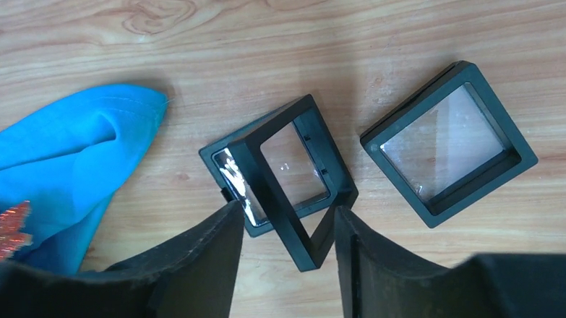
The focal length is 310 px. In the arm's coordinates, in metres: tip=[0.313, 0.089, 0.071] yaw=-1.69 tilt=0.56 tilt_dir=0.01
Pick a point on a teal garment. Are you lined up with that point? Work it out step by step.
Teal garment: pixel (71, 149)
Where the gripper would land: (287, 209)
Gap right in the image ≈ -0.151 m
Gap up in the image ≈ 0.016 m
Image right, in the arm's axes = (cos(yaw), sin(yaw)) = (cos(-1.69), sin(-1.69)) = (-0.119, -0.993)
Image up, in the arm's axes = (-sin(yaw), cos(yaw)) = (0.993, -0.119)
Move = gap right × image right + gap up × image up = -0.151 × (-0.119, -0.993) + 0.016 × (0.993, -0.119) = (0.034, 0.148) m
Goal = tip + move = (0.313, 0.089) + (0.034, 0.148) = (0.347, 0.237) m
Length of the move = √(0.034² + 0.148²) = 0.152 m
Lined up (within 0.02 m)? 0.152 ≥ 0.02, so no
